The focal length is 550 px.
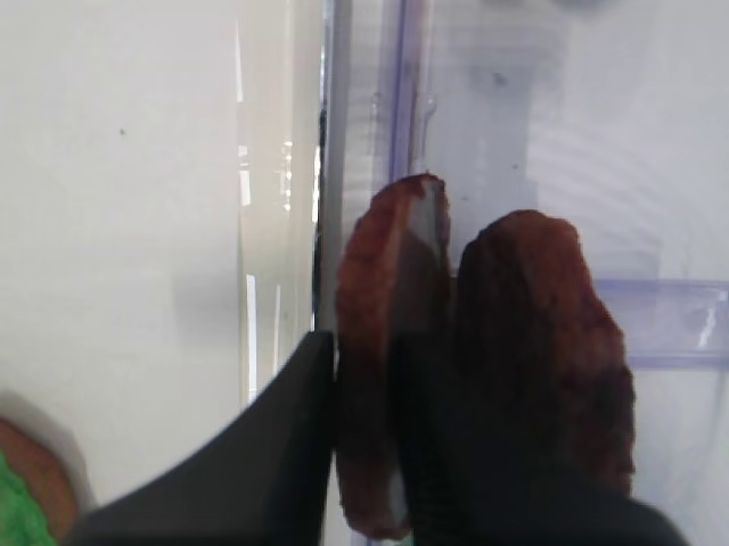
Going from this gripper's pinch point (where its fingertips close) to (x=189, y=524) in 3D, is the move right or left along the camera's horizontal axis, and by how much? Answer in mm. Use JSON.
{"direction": "left", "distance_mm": 17}

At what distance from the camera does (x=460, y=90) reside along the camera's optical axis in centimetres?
18.6

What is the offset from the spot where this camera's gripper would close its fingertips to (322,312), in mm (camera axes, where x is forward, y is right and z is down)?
(71, -15, -5)

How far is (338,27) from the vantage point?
17.7cm

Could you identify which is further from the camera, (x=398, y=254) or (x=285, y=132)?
(x=285, y=132)

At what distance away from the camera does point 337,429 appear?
4.43 inches

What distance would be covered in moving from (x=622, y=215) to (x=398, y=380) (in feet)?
0.425

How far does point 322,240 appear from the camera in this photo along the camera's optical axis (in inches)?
7.44

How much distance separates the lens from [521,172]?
19.4cm

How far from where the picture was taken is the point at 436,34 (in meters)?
0.181

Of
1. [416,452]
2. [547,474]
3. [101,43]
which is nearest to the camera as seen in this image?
[547,474]

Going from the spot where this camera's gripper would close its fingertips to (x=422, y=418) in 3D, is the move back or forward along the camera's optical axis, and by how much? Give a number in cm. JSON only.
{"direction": "back", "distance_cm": 3.4}

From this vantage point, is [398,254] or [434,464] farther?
[398,254]

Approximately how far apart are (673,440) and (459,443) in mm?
190

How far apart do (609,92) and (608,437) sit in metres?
0.129

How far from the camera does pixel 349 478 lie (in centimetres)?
11.6

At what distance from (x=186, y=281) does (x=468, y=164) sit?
104 mm

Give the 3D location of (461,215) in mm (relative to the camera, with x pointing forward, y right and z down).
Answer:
(195, 33, -14)

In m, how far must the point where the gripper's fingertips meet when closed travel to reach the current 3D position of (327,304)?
0.072

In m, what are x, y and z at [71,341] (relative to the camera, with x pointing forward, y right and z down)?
(0.187, -0.099, 0.029)

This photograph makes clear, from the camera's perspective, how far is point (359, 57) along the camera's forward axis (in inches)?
7.10

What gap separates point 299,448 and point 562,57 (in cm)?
16.3

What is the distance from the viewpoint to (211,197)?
18.3 cm

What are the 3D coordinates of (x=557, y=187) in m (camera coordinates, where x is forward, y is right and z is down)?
(0.196, 0.067, -0.024)

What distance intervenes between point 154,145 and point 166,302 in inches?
2.05

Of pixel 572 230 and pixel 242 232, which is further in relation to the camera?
pixel 242 232

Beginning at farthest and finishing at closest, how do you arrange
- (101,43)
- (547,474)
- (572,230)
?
(101,43) > (572,230) > (547,474)
